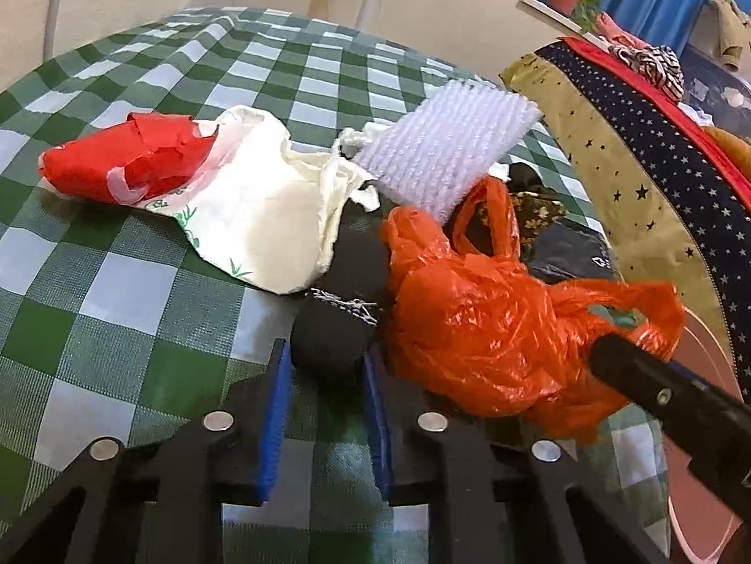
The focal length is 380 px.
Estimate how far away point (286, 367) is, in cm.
10.8
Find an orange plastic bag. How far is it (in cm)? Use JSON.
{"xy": [485, 328], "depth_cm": 10.6}
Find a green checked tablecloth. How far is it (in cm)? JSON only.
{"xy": [19, 285], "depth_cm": 11.5}
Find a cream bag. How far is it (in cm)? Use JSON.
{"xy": [260, 205], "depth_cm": 17.0}
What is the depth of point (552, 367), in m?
0.107
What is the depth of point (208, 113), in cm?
22.6
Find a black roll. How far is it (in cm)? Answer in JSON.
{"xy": [339, 321], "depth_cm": 11.9}
